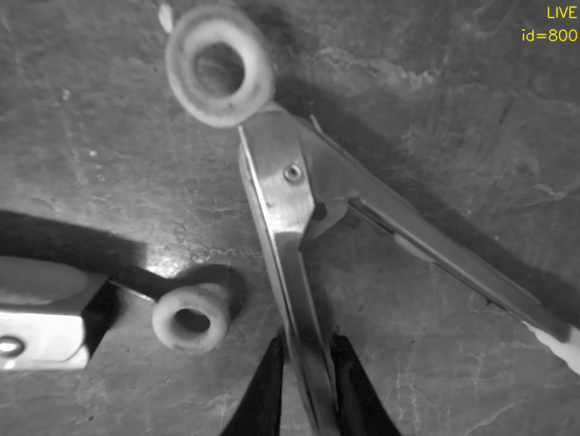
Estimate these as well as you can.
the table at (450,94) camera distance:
8 cm
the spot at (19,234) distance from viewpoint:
8 cm
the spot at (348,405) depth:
7 cm
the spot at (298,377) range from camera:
8 cm
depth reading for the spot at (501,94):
8 cm
